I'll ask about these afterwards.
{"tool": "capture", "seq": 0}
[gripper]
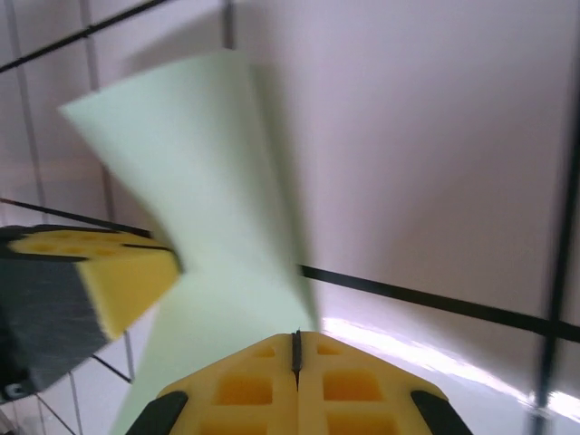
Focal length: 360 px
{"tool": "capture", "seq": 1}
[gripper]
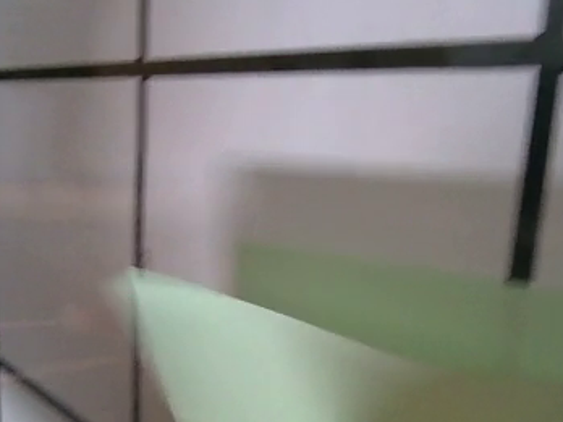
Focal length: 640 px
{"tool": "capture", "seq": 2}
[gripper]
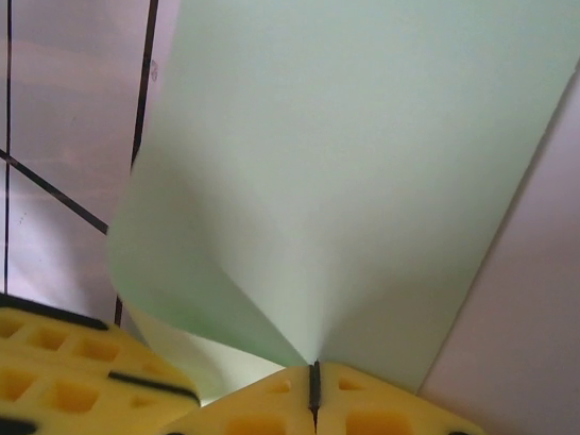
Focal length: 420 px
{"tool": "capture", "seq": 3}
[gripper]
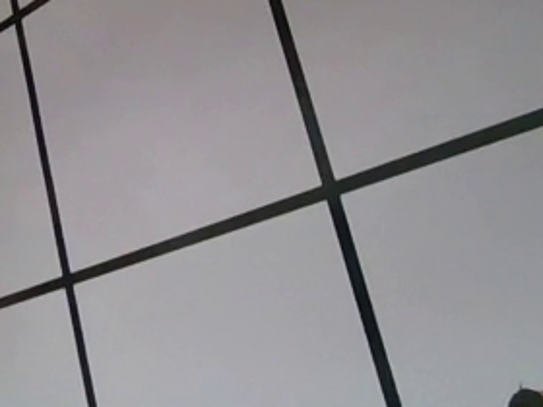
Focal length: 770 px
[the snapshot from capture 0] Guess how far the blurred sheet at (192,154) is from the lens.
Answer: 14.4 centimeters
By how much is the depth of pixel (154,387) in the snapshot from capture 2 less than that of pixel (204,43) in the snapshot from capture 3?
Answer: 13.0 centimeters
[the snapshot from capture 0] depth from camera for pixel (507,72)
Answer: 7.8 centimeters
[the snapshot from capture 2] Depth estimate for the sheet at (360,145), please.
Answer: 8.3 centimeters
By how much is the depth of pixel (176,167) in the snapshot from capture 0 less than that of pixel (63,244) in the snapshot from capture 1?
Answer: 4.0 centimeters
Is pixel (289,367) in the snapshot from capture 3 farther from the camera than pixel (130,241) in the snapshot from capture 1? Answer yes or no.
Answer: yes
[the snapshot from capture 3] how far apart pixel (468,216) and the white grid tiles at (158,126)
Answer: 9.6 centimeters
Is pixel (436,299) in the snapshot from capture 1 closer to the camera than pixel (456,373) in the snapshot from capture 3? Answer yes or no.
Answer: yes
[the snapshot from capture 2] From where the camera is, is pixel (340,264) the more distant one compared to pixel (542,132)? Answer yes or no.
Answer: yes
